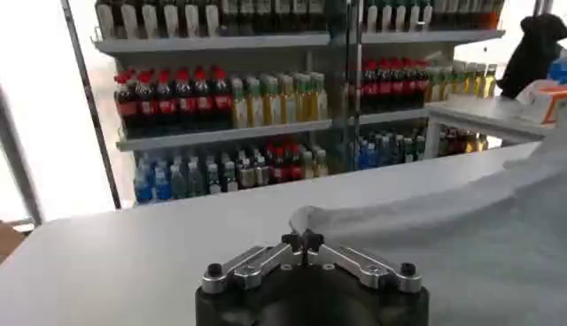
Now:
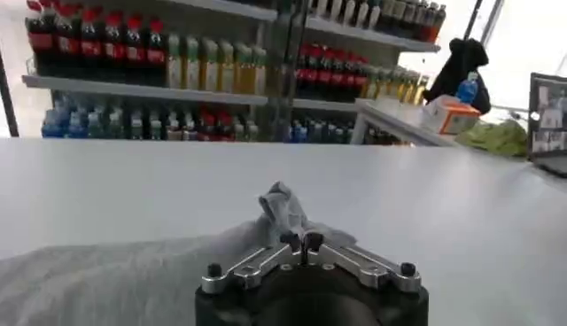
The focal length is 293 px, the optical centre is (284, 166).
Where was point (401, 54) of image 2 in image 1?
[458, 48]
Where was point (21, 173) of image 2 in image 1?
[177, 240]
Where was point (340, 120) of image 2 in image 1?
[405, 129]
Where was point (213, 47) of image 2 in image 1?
[274, 81]
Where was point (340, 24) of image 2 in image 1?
[393, 32]
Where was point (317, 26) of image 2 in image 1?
[370, 39]
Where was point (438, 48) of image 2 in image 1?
[502, 32]
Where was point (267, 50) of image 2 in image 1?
[324, 73]
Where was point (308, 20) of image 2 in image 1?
[362, 36]
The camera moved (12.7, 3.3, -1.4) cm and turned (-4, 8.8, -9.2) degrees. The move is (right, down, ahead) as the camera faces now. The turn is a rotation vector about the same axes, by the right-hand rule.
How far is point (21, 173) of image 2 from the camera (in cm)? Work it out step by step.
Same point in image 1: (177, 240)
Lens distortion: small
Corrected for the turn = (177, 240) rotated by (4, -8.8, 9.2) degrees = (115, 201)
Disparity in x = 115 - 21 = 94 px
Pixels from centre = 115 - 284 = -169 px
Depth = (focal length * move right - pixels from centre * move ahead) / disparity = (293 * 12.7 - (-169) * (-1.4)) / 94 = (3721.1 - 236.6) / 94 = 3484.5 / 94 = 37.1 cm
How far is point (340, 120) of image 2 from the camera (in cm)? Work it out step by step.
Same point in image 1: (405, 129)
Lens distortion: small
Corrected for the turn = (405, 129) rotated by (4, -8.8, 9.2) degrees = (362, 126)
Disparity in x = 362 - 340 = 22 px
Pixels from centre = 362 - 284 = 78 px
Depth = (focal length * move right - pixels from centre * move ahead) / disparity = (293 * 12.7 - 78 * (-1.4)) / 22 = (3721.1 - (-109.2)) / 22 = 3830.3 / 22 = 174.1 cm
